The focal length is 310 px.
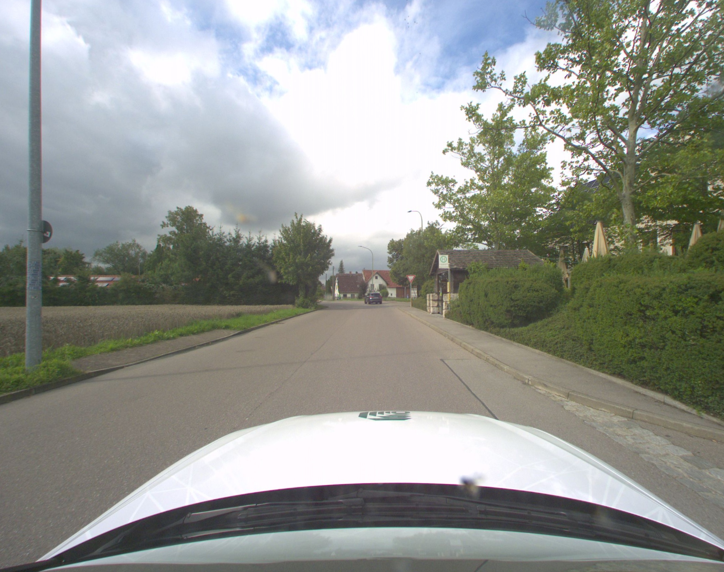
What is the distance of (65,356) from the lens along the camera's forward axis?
288 inches

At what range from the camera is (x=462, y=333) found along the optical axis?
10357mm

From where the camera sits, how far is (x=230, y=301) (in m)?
35.0

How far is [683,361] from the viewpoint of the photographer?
334cm

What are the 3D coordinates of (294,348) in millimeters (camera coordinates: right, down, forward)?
(-1876, 1754, 8959)

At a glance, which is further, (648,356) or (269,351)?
(269,351)

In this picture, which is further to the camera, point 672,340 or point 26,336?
point 26,336

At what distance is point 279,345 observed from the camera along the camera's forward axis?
31.7 ft

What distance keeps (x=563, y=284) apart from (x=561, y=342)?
3175mm

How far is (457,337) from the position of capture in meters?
9.51

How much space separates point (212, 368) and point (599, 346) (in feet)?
24.1

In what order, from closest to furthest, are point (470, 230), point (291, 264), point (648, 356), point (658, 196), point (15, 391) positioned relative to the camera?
1. point (648, 356)
2. point (15, 391)
3. point (658, 196)
4. point (470, 230)
5. point (291, 264)

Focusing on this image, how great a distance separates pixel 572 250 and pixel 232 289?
107 feet

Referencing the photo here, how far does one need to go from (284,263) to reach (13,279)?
96.5ft

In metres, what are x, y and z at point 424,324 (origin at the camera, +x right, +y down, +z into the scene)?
(2.98, 1.78, 14.62)

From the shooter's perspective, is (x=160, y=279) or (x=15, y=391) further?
(x=160, y=279)

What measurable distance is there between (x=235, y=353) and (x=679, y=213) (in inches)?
561

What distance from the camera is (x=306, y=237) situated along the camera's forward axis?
31.3 m

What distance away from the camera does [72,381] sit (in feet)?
20.1

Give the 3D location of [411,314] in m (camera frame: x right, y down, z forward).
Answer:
(3.28, 1.86, 20.52)

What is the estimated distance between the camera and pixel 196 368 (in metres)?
6.92

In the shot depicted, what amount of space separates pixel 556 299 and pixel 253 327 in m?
12.4

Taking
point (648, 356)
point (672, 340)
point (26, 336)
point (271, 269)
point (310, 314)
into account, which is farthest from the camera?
point (271, 269)
